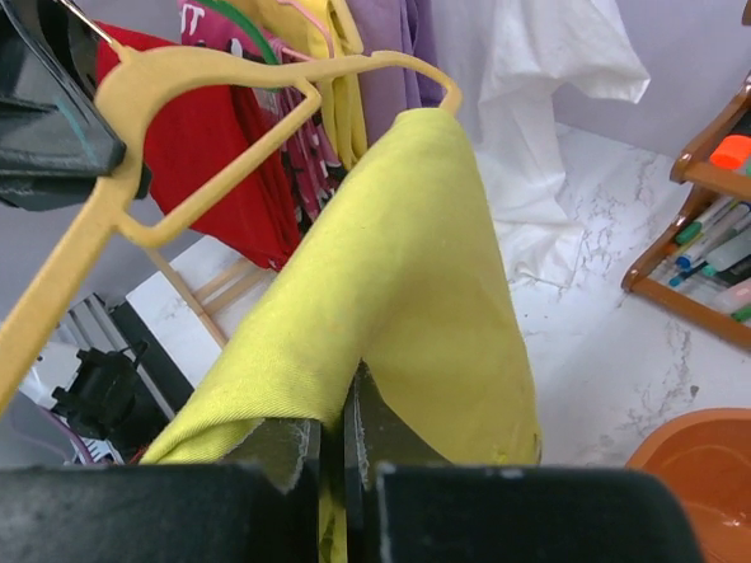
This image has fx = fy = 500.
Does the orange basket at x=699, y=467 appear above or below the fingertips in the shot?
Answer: Below.
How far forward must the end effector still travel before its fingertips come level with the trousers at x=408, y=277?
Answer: 0.9 inches.
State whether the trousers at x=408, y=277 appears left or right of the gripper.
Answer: Right.
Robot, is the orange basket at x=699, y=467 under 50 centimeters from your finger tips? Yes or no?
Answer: Yes.
